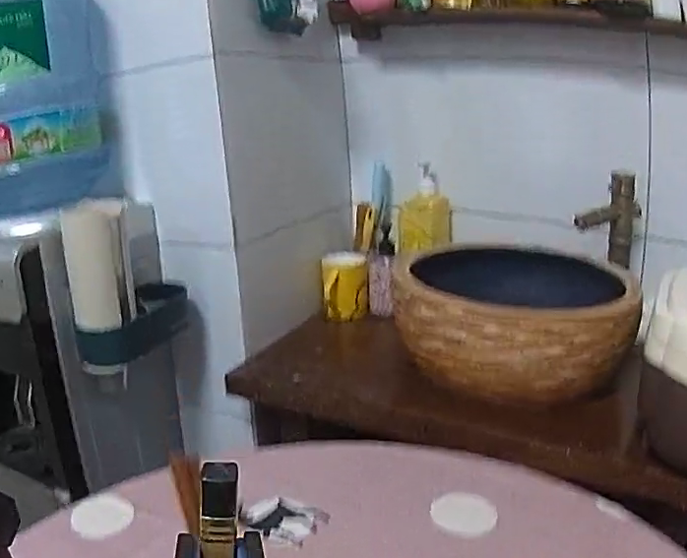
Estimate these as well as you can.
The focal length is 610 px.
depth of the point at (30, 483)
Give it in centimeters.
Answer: ~88.4 cm.
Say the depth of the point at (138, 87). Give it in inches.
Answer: ~35.8 in.
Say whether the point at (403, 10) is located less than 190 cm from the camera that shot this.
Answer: Yes.
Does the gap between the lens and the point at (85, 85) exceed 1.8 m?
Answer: No.
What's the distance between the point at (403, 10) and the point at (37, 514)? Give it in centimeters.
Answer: ~109.6 cm.
